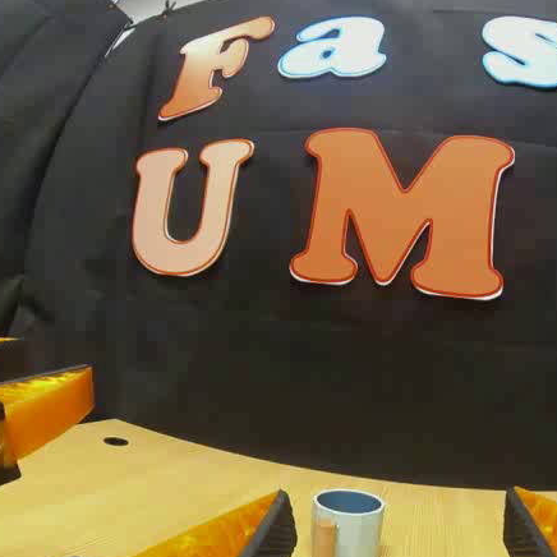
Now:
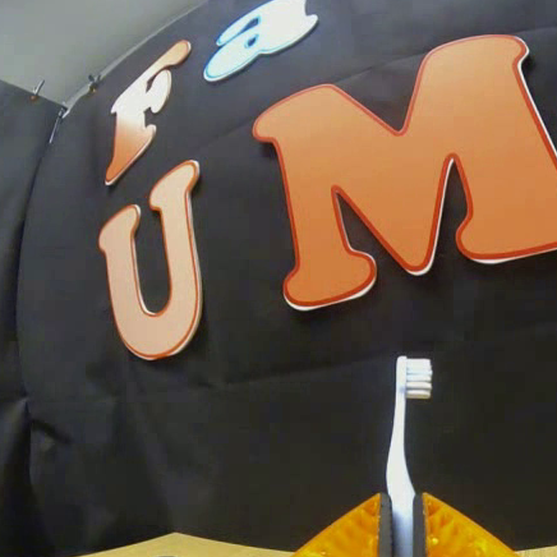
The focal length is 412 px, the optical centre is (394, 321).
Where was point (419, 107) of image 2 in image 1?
[424, 178]
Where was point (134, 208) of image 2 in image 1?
[182, 153]
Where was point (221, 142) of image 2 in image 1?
[276, 135]
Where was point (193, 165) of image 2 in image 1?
[249, 145]
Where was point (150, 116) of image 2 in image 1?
[219, 78]
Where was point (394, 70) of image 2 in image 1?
[420, 140]
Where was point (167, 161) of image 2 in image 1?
[226, 129]
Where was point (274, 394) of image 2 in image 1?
[251, 329]
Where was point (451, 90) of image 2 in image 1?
[449, 173]
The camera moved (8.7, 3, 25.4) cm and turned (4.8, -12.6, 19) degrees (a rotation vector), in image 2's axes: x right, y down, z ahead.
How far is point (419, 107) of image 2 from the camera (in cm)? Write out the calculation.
Same point in image 1: (424, 178)
Lens distortion: too large to triangulate
Estimated depth ~ 42.4 cm
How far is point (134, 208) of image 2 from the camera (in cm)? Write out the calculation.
Same point in image 1: (182, 153)
Lens distortion: too large to triangulate
Estimated depth ~ 62.0 cm
